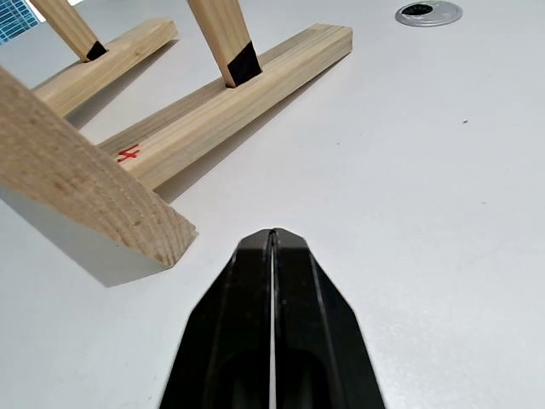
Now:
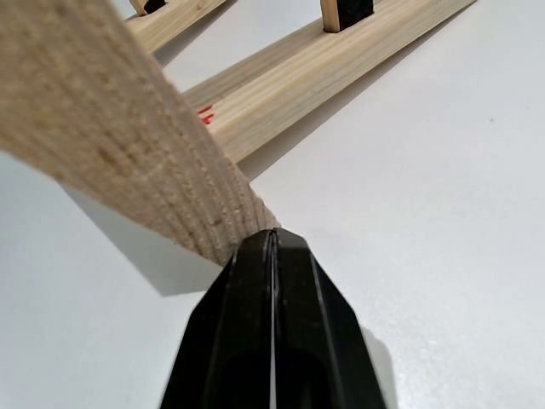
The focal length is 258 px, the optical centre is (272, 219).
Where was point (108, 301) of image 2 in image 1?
[63, 295]
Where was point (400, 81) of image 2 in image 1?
[289, 118]
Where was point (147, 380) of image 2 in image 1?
[96, 344]
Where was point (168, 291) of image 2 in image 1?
[110, 283]
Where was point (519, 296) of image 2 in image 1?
[339, 255]
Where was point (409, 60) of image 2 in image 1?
[297, 102]
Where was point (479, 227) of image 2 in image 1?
[323, 217]
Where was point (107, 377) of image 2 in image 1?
[65, 348]
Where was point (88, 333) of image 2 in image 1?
[47, 320]
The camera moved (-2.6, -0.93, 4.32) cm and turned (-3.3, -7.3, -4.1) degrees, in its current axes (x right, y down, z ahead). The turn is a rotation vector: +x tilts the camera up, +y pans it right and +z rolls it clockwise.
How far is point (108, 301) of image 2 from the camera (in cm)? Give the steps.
Match in image 1: (63, 295)
Lens distortion: small
With the camera's turn undone = (63, 295) rotated by (3.3, 7.3, 4.1) degrees = (111, 261)
Shift in y = 261 - 301 = -40 px
Pixels from centre = 261 - 219 = 42 px
Depth = (focal length * move down - pixels from centre * move ahead) / shift = (258 * (-0.93) - 42 * 4.32) / (-40) = (-239.94 - 181.44) / (-40) = -421.38 / (-40) = 10.5 cm
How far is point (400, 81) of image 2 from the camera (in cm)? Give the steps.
Match in image 1: (289, 118)
Lens distortion: small
With the camera's turn undone = (289, 118) rotated by (3.3, 7.3, 4.1) degrees = (331, 101)
Shift in x = 331 - 400 = -69 px
Pixels from centre = 331 - 272 = 59 px
Depth = (focal length * move right - pixels from centre * move ahead) / shift = (258 * (-2.6) - 59 * 4.32) / (-69) = (-670.8 - 254.88) / (-69) = -925.68 / (-69) = 13.4 cm
